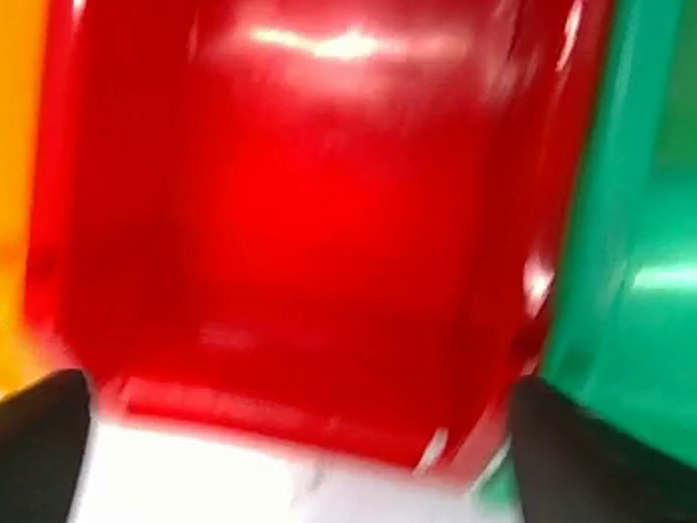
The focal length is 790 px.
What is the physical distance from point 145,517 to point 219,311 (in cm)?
8.6

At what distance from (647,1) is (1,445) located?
0.14 metres

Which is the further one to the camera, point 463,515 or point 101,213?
point 463,515

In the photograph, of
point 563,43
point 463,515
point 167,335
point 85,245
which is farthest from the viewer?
point 463,515

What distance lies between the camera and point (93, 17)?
0.602ft

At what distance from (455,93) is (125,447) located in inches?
6.38

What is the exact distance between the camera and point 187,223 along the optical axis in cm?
24.8

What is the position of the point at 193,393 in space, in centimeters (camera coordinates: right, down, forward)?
(-4.3, 3.7, 21.4)

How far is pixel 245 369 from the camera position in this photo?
223 mm

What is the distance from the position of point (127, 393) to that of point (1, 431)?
107 millimetres

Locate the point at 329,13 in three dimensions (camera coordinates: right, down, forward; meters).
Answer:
(-0.006, -0.075, 0.240)

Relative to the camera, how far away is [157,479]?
10.59 inches

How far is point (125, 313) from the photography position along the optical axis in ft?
0.73

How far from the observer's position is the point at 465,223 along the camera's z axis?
24.3 cm

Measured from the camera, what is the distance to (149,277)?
0.24 meters

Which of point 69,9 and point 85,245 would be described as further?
point 85,245

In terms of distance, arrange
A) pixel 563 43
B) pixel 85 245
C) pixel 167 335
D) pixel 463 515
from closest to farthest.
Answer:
pixel 563 43
pixel 85 245
pixel 167 335
pixel 463 515

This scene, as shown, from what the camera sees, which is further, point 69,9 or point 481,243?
point 481,243

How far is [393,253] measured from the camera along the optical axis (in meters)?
0.25

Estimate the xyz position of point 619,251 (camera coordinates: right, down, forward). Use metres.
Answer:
(0.057, -0.002, 0.167)

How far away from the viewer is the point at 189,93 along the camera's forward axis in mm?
242

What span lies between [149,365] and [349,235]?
0.241 ft

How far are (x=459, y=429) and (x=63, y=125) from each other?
0.12 meters
